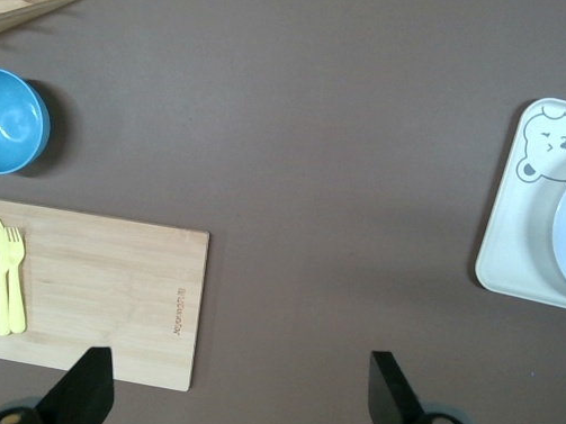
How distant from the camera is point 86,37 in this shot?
0.577 meters

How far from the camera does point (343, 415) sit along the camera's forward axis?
2.112 ft

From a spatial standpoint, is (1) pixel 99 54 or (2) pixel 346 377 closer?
(1) pixel 99 54

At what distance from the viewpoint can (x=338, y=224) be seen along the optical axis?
60.6cm

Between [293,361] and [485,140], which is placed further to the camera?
[293,361]

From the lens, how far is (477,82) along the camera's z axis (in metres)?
0.578

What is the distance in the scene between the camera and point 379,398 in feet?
0.448

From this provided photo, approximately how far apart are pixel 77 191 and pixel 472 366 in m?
0.615

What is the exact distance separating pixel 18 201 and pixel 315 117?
436 mm

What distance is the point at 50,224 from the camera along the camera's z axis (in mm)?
600

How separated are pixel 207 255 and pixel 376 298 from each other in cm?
24.6

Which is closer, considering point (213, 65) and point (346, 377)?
point (213, 65)

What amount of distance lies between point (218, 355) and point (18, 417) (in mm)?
557

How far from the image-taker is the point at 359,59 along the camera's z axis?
22.66 inches

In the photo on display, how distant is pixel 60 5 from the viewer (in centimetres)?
56.6

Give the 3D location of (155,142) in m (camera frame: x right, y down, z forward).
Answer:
(-0.175, -0.096, 0.595)

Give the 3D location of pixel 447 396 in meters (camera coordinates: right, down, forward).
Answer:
(0.238, 0.267, 0.636)

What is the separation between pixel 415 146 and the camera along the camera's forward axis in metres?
0.590

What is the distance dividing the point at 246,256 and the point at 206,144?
0.166m

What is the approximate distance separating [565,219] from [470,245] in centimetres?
12.8

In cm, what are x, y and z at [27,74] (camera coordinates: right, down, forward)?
(-35.3, -19.0, 58.6)
